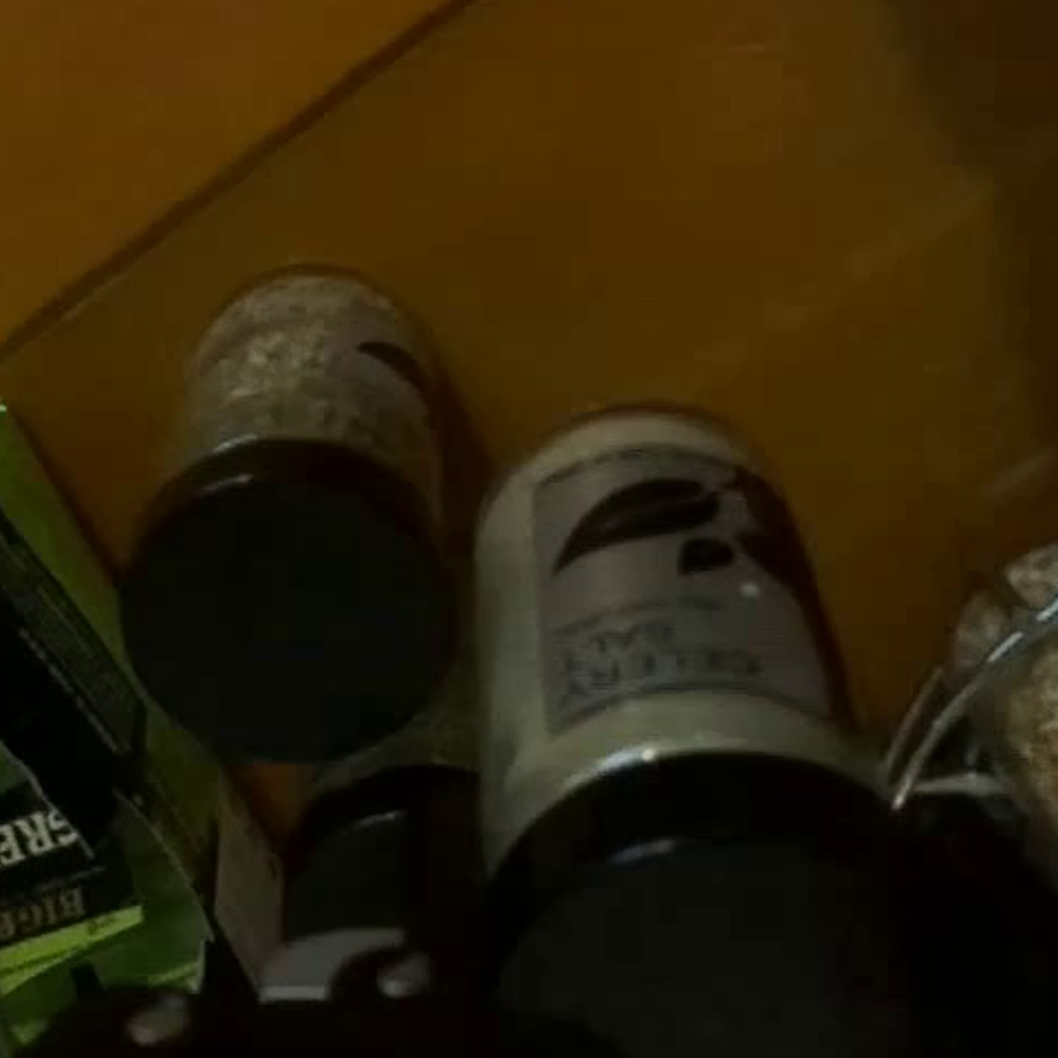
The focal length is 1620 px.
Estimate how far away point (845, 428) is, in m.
0.29
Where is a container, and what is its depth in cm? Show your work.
Position in the image: (292, 580)
Endpoints: (144, 516), (439, 516)
Apparent size = 439 - 144 = 295 px
True size: about 3.9 cm
Distance from the camera = focal length * true size / apparent size = 1620 * 3.9 / 295 = 21.4 cm
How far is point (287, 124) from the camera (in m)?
0.27
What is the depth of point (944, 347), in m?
0.29
